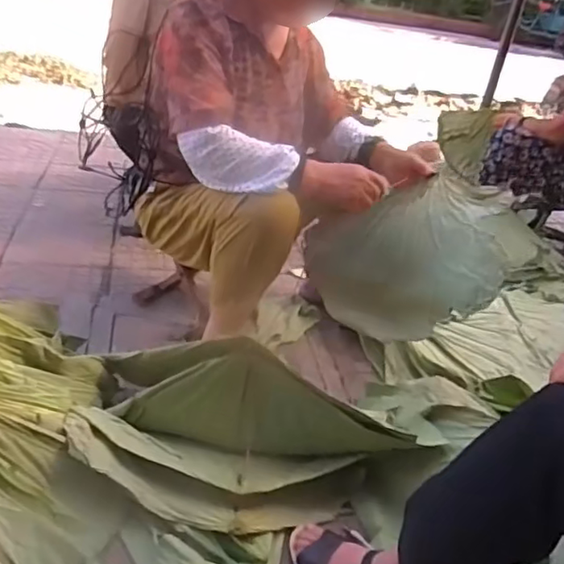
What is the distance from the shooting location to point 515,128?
2.147 m

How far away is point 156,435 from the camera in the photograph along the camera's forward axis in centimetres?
110.5

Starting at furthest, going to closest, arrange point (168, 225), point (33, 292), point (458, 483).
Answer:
point (33, 292) → point (168, 225) → point (458, 483)

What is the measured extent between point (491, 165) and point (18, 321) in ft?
5.601

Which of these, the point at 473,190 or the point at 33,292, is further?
the point at 33,292

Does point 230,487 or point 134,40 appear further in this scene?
point 134,40

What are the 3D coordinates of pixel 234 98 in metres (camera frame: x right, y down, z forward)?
(-0.092, -0.360, 1.164)

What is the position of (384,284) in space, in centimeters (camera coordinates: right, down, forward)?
(20.8, 0.6, 120.0)

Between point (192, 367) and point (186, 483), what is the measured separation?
20.2cm

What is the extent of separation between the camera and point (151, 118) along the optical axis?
1.270 m

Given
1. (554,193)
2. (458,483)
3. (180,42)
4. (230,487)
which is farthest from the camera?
(554,193)

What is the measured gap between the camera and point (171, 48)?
1.156 m

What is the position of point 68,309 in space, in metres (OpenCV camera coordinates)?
(-0.558, 0.072, 1.547)

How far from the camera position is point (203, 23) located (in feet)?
3.624

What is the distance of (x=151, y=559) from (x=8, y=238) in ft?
4.253

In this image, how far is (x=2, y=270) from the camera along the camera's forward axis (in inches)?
66.55

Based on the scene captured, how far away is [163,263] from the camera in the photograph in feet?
6.096

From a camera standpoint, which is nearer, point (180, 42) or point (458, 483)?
point (458, 483)

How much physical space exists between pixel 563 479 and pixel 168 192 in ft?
3.072

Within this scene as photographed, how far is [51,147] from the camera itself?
2568 millimetres

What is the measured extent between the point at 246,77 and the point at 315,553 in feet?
2.896

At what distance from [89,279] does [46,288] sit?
0.392ft

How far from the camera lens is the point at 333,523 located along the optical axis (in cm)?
101.8
